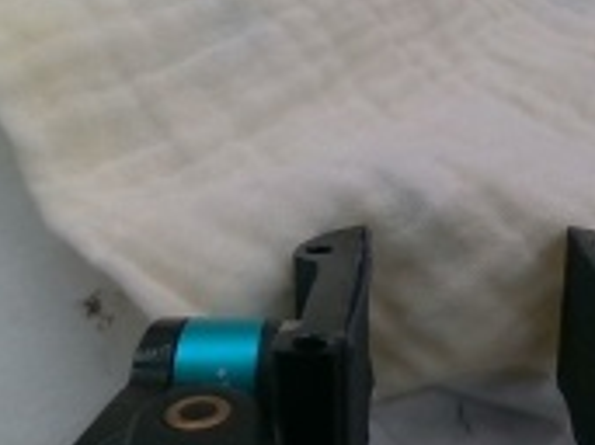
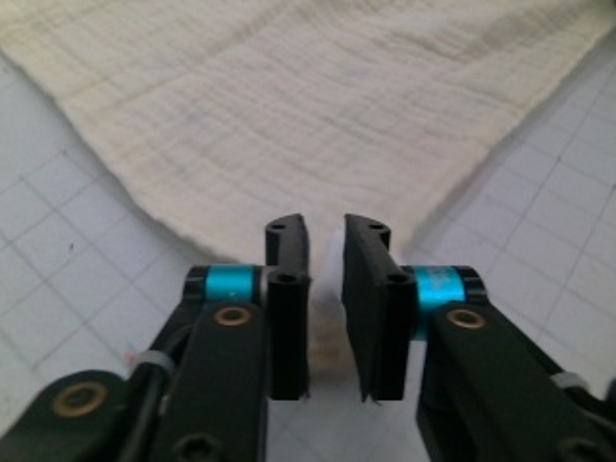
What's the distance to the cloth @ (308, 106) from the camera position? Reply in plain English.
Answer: It's about 7.7 in away.
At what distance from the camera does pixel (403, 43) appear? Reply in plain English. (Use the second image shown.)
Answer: It's roughly 8.7 in from the lens.
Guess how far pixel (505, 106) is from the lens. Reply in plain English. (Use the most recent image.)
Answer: Its depth is about 8.0 in.
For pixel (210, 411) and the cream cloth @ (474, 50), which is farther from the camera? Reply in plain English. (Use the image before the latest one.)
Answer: The cream cloth @ (474, 50) is farther.
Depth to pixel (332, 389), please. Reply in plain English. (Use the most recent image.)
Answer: I'd estimate 5.2 in.
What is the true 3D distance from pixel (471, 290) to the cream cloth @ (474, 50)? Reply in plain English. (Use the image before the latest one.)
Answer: Roughly 3.0 in.
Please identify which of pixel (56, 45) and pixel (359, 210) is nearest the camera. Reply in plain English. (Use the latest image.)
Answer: pixel (359, 210)
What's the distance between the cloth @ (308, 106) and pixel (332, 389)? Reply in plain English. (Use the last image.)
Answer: Approximately 4.9 in.
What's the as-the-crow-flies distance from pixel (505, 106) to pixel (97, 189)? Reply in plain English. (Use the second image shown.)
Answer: Looks like 7.4 in.
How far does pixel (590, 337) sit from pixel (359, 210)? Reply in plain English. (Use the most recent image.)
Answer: About 3.5 in, straight-line.
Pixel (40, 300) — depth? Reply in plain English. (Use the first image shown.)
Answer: Roughly 4.8 in.
